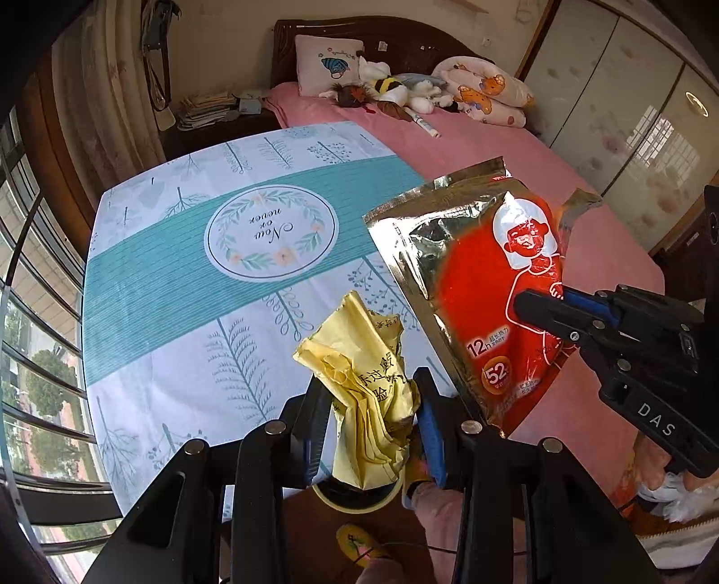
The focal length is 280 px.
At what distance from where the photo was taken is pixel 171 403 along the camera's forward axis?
0.783 ft

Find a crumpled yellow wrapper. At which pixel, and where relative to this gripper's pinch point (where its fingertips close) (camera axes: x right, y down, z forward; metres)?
[359,373], offset (-0.004, -0.011, -0.032)

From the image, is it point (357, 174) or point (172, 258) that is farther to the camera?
point (357, 174)

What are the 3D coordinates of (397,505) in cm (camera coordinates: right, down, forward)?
(9.0, 68.2, 77.5)

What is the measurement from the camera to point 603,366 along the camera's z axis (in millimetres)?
84

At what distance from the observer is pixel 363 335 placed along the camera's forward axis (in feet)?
0.33

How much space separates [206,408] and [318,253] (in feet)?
0.82

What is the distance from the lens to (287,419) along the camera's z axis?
84 mm

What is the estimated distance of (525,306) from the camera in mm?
132

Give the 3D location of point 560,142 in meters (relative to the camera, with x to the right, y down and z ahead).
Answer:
(1.841, -1.613, 1.859)

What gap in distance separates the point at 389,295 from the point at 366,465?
28.3 cm

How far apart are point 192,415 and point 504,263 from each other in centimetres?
32.1

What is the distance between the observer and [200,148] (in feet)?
2.98

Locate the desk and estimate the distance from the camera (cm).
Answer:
(148, 278), 30.3 cm

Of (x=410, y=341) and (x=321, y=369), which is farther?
(x=410, y=341)

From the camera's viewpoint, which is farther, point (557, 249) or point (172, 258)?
point (172, 258)

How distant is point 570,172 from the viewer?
1.38m

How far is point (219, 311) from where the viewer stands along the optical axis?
307mm

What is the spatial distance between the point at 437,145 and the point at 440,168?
0.653 feet
